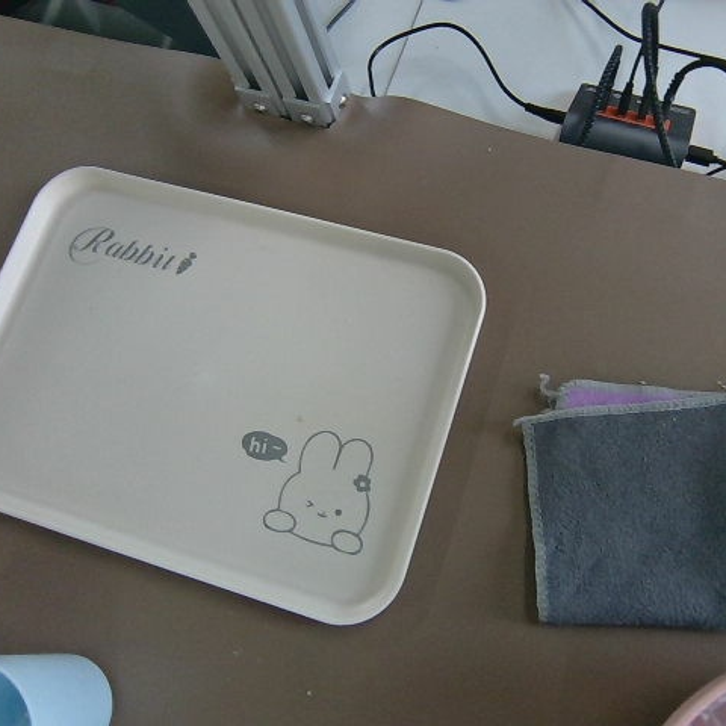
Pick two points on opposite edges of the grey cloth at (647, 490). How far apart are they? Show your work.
Physical size ≈ 12.0 cm
Endpoints: (647, 395), (647, 625)
Size in pixels = 625 - 395 = 230 px
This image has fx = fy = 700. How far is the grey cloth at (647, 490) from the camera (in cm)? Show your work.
Distance from the camera = focal length × physical size / size in pixels = 700 × 12.0 / 230 = 36.5 cm
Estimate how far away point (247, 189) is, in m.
0.46
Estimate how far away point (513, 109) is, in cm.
56.6
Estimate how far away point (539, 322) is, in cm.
41.5
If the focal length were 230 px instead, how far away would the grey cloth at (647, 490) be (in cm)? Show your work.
Distance from the camera = focal length × physical size / size in pixels = 230 × 12.0 / 230 = 12.0 cm
